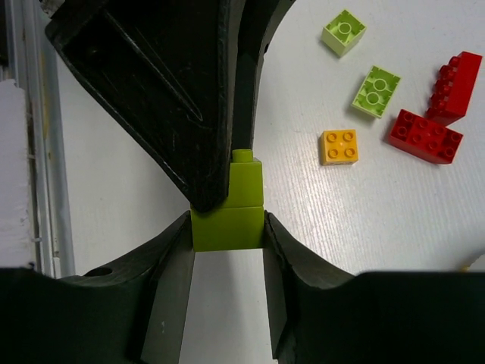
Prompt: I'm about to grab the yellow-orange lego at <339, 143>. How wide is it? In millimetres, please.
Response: My estimate is 34 mm.

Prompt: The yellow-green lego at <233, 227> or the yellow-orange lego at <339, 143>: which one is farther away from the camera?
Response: The yellow-orange lego, by depth.

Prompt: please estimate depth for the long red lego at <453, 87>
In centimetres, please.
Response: It's 27.9 cm away.

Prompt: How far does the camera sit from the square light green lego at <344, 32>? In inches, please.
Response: I'd estimate 12.4 in.

